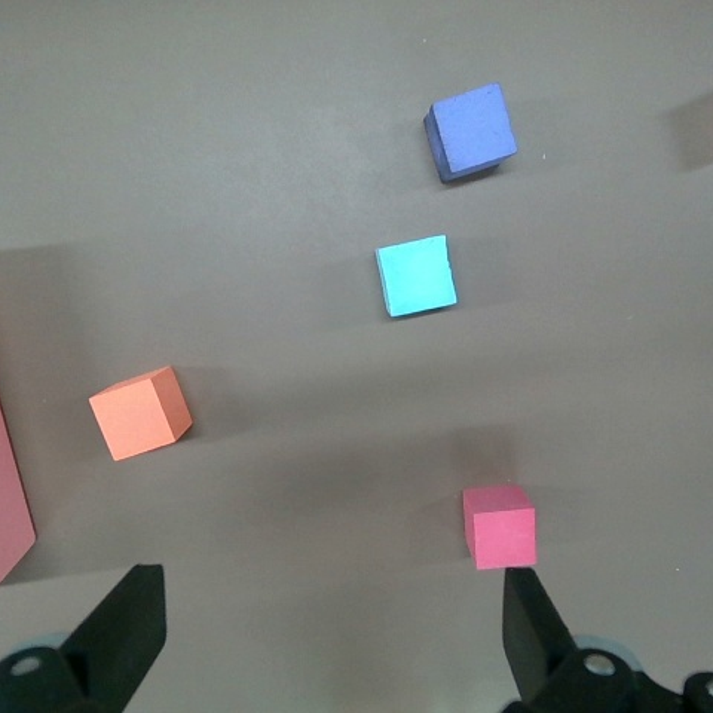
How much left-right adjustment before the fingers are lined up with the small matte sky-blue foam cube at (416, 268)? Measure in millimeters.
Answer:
right by 47 millimeters
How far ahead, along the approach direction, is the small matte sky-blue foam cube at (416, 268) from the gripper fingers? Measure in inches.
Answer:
13.6 inches
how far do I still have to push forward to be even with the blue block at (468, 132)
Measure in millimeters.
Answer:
332 millimeters
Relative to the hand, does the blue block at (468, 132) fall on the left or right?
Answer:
right
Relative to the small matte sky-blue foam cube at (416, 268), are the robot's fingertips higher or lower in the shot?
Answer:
lower
